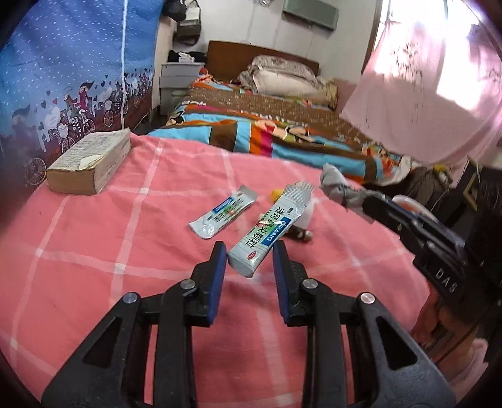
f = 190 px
the pale green DIKANG sachet width	2 centimetres
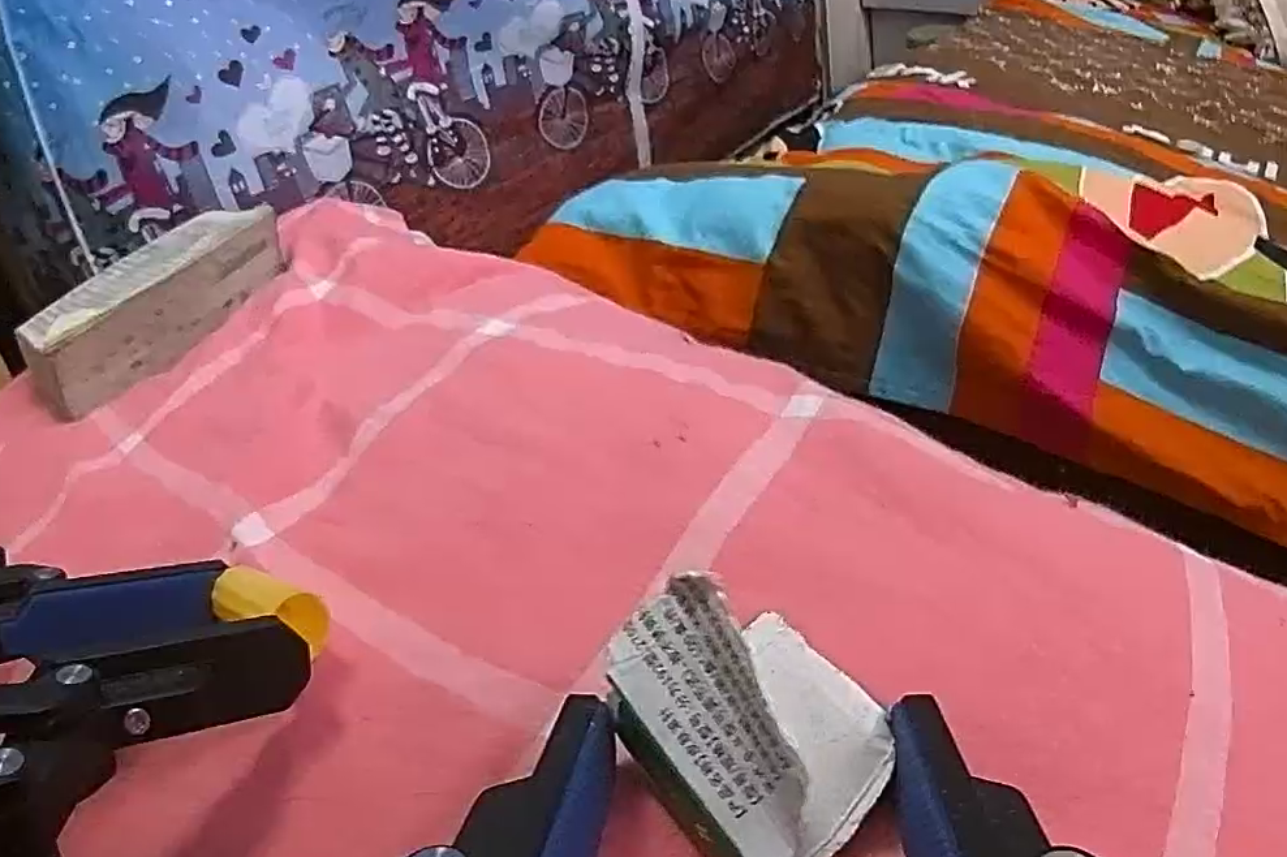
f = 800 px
the torn carton scrap width	4 centimetres
